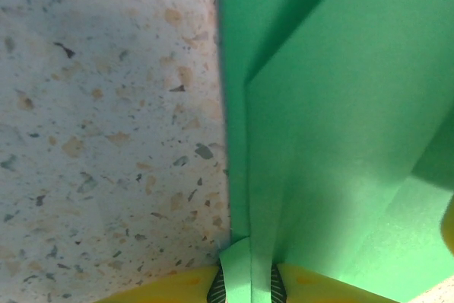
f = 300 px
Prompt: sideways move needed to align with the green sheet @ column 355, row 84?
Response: Right by 28 millimetres.

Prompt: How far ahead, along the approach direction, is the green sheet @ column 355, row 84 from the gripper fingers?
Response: 12 millimetres.

